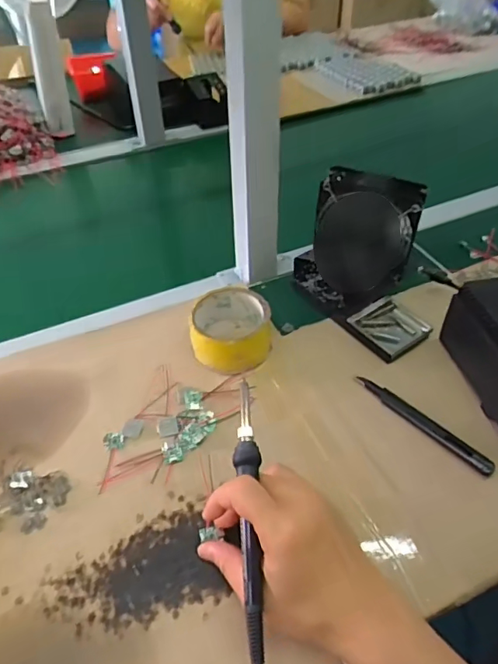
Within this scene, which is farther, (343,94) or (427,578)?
(343,94)

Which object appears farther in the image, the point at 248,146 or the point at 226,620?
the point at 248,146

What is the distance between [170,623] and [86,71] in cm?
111.9

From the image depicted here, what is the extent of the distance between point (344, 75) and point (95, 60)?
0.562 m

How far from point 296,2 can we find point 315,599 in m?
1.352

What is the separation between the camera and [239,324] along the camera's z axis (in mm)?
591

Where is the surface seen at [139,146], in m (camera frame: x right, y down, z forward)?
(-0.206, -0.349, 0.947)

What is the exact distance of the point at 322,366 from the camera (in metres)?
0.542

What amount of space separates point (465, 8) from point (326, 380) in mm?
1404

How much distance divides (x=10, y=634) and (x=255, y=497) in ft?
0.689

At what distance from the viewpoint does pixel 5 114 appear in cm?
92.7

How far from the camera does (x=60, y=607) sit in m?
0.381

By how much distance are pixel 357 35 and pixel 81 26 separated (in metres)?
0.845

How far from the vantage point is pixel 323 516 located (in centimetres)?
35.2

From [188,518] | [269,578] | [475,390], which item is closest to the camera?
[269,578]

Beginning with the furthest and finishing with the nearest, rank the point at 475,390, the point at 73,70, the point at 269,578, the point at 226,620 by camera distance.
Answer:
the point at 73,70 → the point at 475,390 → the point at 226,620 → the point at 269,578

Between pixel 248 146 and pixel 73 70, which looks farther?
pixel 73 70

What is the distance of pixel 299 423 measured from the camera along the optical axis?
49.6cm

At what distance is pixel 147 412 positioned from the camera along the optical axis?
502 millimetres

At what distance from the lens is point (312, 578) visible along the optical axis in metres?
0.333

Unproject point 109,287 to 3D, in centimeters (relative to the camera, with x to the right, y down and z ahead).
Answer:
(-26.9, -8.6, 97.4)

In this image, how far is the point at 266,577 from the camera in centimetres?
33.9

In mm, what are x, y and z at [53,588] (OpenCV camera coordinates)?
(-152, 199, 390)
